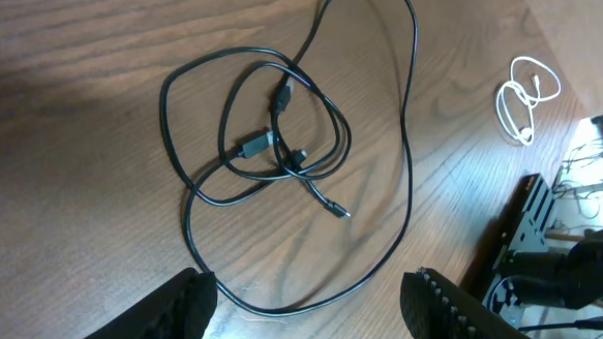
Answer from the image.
true distance the spot at pixel (315, 313) to the spot at pixel (87, 91): 25.8 centimeters.
Euclidean distance the spot at pixel (357, 113) to the spot at pixel (583, 27): 62.0 centimeters.
the spot at pixel (315, 313) camera depth: 30.2 centimeters.
excess range of the spot at pixel (357, 113) relative to the spot at pixel (87, 91): 13.0 centimeters.
